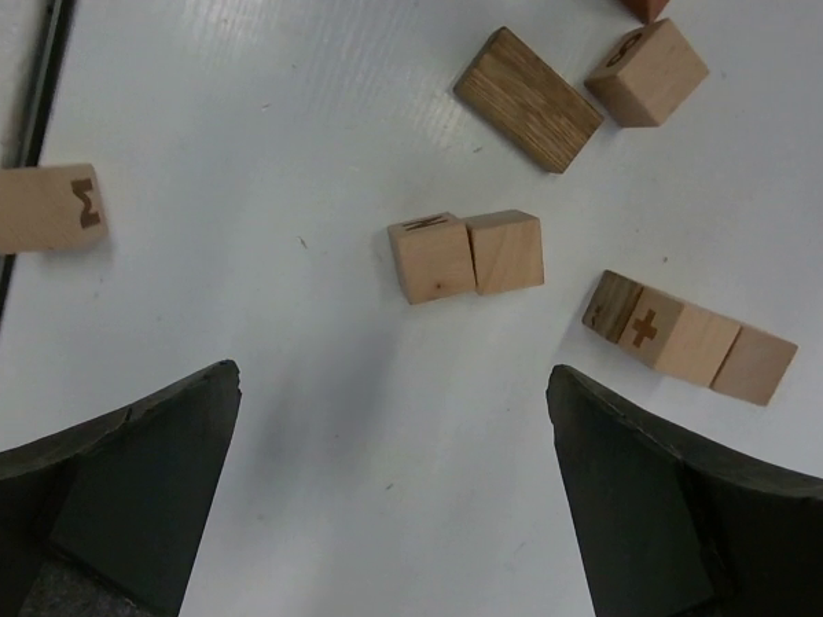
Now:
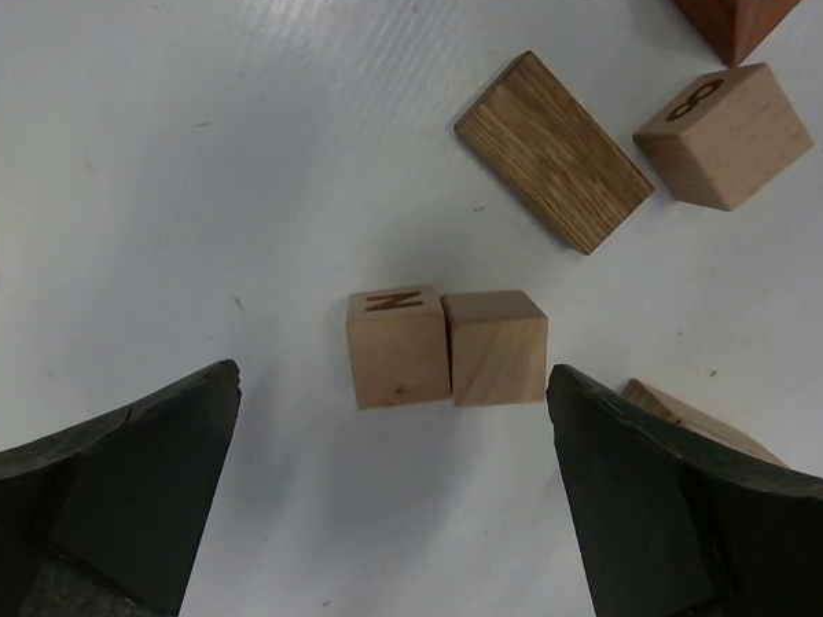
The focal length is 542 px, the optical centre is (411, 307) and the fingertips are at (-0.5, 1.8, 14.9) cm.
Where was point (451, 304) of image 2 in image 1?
[467, 221]
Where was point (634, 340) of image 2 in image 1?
[603, 238]
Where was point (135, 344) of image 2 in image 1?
[224, 285]
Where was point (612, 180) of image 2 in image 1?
[573, 115]
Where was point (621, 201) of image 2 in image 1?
[581, 130]
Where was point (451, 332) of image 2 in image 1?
[472, 236]
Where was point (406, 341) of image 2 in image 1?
[439, 247]
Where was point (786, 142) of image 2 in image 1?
[690, 71]
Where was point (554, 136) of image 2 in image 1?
[528, 87]
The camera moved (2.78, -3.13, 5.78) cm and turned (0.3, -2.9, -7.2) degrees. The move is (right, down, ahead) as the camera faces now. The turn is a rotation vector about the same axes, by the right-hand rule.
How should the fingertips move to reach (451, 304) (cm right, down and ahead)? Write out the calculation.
In image 1: (467, 221)
Lens distortion: small
Corrected for the turn = (467, 221) rotated by (-0.3, 2.9, 7.2) degrees = (505, 233)
Disparity in y = 233 − 304 = -71 px
Pixels from centre = 233 − 307 = -74 px
Depth = (focal length × move down − pixels from centre × move ahead) / disparity = (542 × (-3.13) − (-74) × 5.78) / (-71) = (-1696.46 − (-427.72)) / (-71) = -1268.74 / (-71) = 17.9 cm
Right of the camera = (x − centre x) × depth / focal length = (451 − 411) × 17.9 / 542 = 1.3 cm
Down from the camera = (y − centre y) × depth / focal length = (304 − 307) × 17.9 / 542 = -0.1 cm
From the fingertips = (right, down, depth) − fingertips = (1.3, -0.1, 17.9) − (-0.5, 1.8, 14.9) = (1.8, -1.9, 3.0) cm
If I closed now, would that point be between the fingertips? no
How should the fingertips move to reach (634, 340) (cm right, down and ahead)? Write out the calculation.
In image 1: (603, 238)
Lens distortion: small
Corrected for the turn = (603, 238) rotated by (-0.3, 2.9, 7.2) degrees = (641, 266)
Disparity in y = 266 − 340 = -74 px
Pixels from centre = 266 − 307 = -41 px
Depth = (focal length × move down − pixels from centre × move ahead) / disparity = (542 × (-3.13) − (-41) × 5.78) / (-74) = (-1696.46 − (-236.98)) / (-74) = -1459.48 / (-74) = 19.7 cm
Right of the camera = (x − centre x) × depth / focal length = (634 − 411) × 19.7 / 542 = 8.1 cm
Down from the camera = (y − centre y) × depth / focal length = (340 − 307) × 19.7 / 542 = 1.2 cm
From the fingertips = (right, down, depth) − fingertips = (8.1, 1.2, 19.7) − (-0.5, 1.8, 14.9) = (8.6, -0.6, 4.8) cm
If I closed now, would that point be between the fingertips? no
